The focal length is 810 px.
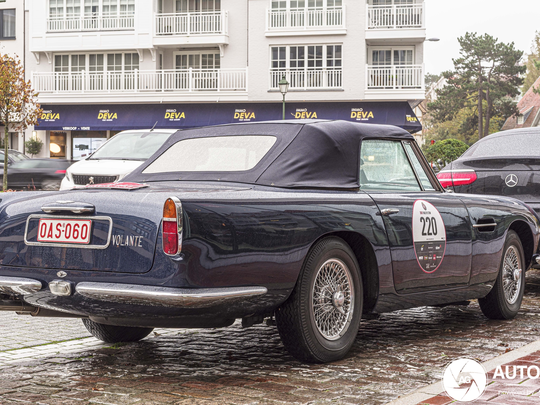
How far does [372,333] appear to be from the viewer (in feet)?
20.5

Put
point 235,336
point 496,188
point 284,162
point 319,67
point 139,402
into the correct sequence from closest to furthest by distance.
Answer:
1. point 139,402
2. point 284,162
3. point 235,336
4. point 496,188
5. point 319,67

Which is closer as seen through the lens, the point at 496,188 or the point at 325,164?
the point at 325,164

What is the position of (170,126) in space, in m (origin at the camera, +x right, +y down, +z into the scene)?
(-5.06, -3.84, 41.02)

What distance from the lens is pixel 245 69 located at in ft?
135

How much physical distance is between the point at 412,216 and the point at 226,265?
5.80 feet

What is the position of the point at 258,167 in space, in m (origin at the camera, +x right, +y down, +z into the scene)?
(-0.07, -0.22, 5.12)

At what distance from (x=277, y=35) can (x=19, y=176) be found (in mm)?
17057

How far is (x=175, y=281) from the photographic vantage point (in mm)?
4119

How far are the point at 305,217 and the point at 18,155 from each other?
1106 inches

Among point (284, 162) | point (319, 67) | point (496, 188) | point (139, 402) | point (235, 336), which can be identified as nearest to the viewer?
point (139, 402)

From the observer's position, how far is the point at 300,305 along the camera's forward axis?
4.66m

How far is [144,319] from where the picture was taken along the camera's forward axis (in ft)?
14.2

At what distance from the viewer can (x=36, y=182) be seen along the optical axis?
2843 cm

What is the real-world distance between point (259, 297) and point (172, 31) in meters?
39.0

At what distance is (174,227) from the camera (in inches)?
163

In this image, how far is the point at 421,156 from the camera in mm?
6227

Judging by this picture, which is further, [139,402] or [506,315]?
[506,315]

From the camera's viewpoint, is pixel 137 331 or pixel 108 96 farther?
pixel 108 96

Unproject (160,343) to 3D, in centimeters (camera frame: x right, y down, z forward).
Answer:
(-79, 102, 583)

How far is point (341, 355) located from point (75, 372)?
1.63 m

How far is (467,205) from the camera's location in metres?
6.23

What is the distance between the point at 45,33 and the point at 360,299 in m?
41.1
